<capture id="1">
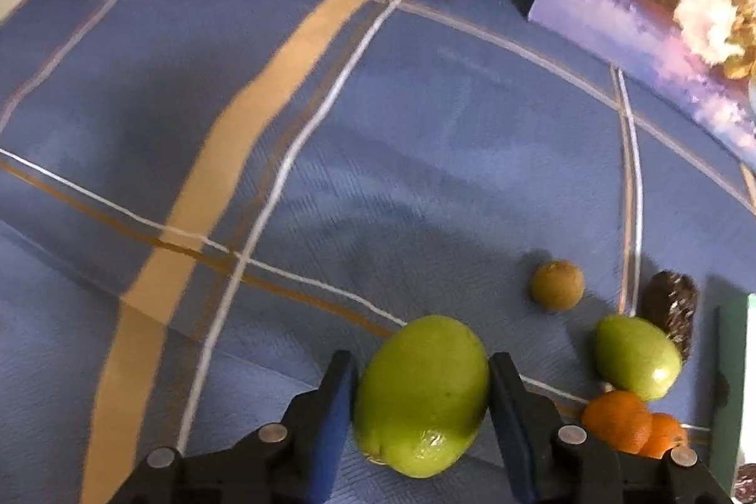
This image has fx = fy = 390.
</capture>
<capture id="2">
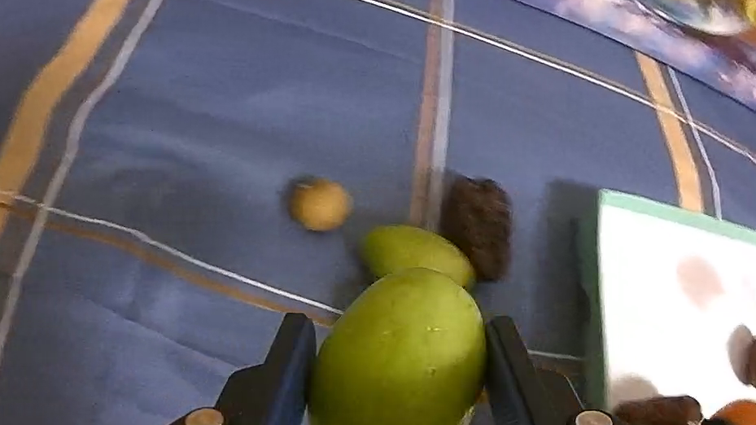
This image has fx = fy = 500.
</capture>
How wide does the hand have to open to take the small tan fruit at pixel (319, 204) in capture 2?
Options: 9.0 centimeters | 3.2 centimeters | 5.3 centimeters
3.2 centimeters
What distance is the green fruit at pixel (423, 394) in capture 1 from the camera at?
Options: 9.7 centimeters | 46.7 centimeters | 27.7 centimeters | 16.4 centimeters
9.7 centimeters
